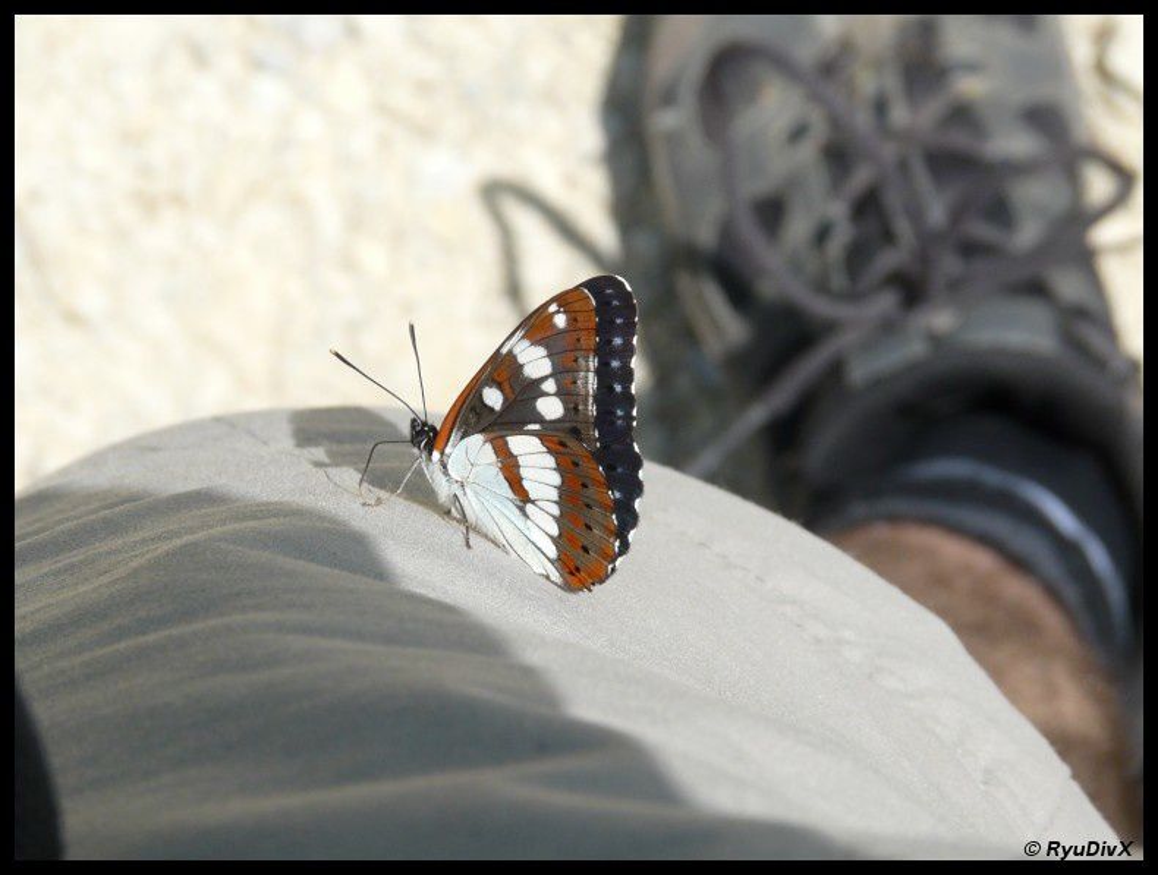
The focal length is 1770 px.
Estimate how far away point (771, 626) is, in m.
0.190
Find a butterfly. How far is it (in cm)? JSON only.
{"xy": [547, 437], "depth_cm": 20.6}
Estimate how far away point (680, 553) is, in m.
0.198
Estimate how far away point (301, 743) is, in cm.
15.9
